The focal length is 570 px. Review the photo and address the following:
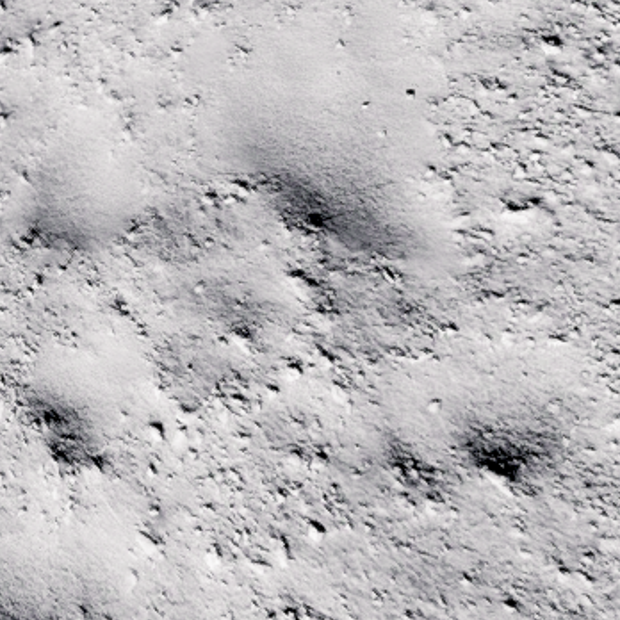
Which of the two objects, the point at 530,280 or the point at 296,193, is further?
the point at 296,193

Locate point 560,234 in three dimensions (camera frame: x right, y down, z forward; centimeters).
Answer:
(114, -38, 282)

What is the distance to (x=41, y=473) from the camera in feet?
10.9

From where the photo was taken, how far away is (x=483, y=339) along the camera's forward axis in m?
2.86

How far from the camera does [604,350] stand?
9.09 feet

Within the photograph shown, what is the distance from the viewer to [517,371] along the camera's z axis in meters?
2.83

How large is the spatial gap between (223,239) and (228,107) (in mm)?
787

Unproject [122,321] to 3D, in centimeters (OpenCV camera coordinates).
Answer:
(-110, 6, 325)

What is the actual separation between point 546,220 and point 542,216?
0.02 m

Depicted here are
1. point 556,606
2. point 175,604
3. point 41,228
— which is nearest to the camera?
point 556,606

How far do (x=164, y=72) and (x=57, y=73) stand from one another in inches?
33.0

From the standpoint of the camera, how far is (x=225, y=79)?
318 centimetres

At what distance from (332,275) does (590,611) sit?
1.71 meters

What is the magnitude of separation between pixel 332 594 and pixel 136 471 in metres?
1.14

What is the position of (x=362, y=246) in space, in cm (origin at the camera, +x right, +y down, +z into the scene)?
(25, -34, 298)

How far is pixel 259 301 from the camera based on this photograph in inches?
121

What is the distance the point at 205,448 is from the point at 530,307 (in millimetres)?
1736

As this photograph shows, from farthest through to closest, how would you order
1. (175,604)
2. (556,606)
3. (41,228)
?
(41,228)
(175,604)
(556,606)

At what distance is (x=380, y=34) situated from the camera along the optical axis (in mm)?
3023

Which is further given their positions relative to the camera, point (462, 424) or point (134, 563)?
point (134, 563)

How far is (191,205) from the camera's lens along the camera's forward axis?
318 centimetres

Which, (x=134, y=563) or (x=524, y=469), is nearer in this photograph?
(x=524, y=469)

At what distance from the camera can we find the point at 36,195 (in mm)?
3445
